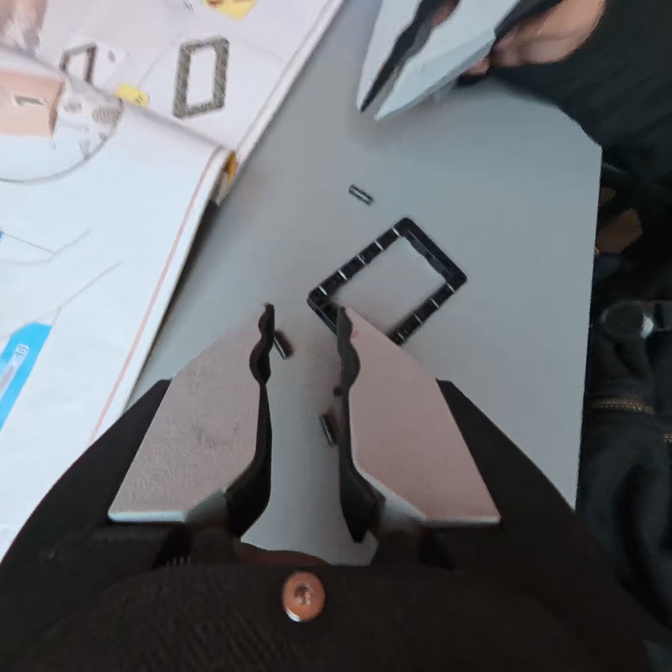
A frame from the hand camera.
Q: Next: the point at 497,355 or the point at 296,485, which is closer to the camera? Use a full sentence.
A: Of the point at 497,355 and the point at 296,485, the camera is closer to the point at 296,485.
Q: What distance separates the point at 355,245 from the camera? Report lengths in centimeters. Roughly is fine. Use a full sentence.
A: By my estimate, the point at 355,245 is 23 cm from the camera.
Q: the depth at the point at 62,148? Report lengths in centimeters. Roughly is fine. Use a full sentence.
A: The z-distance from the camera to the point at 62,148 is 17 cm.
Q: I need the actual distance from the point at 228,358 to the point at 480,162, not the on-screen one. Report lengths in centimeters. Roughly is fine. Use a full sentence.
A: In the real scene, the point at 228,358 and the point at 480,162 are separated by 26 cm, point to point.
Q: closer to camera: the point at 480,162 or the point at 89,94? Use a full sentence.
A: Measured from the camera, the closer of the point at 480,162 and the point at 89,94 is the point at 89,94.
